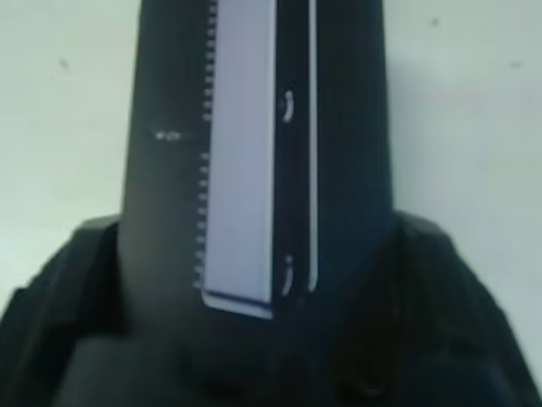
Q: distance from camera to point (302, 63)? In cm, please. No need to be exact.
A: I'd say 11 cm.
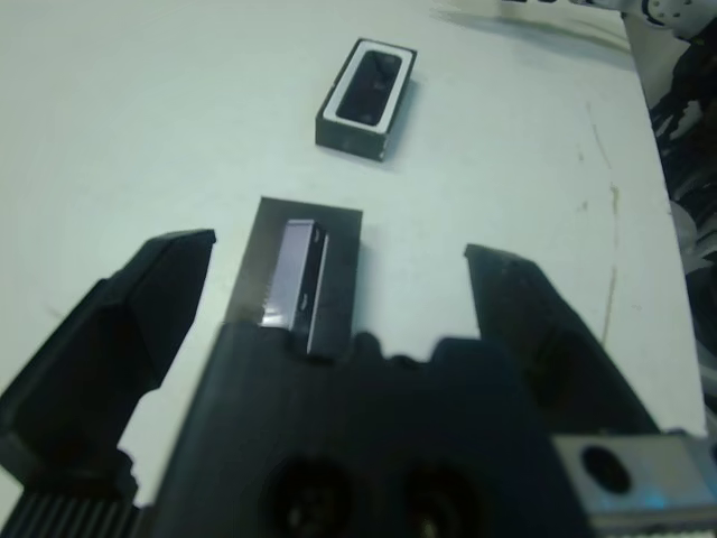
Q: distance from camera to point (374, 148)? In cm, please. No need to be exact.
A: I'd say 22 cm.
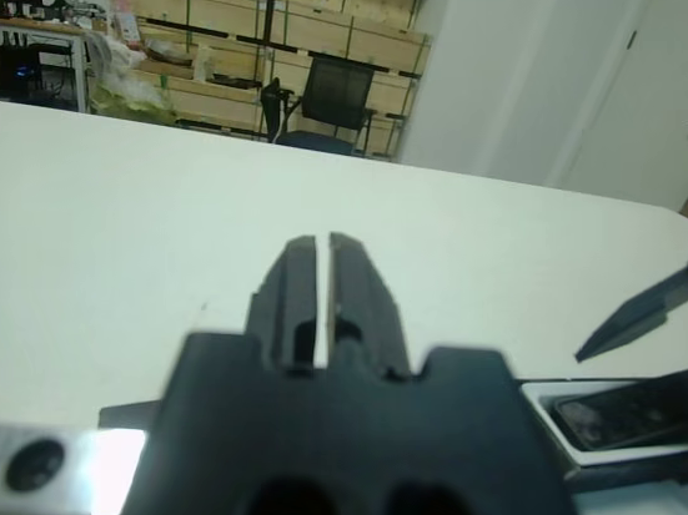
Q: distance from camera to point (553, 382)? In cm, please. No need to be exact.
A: I'd say 20 cm.
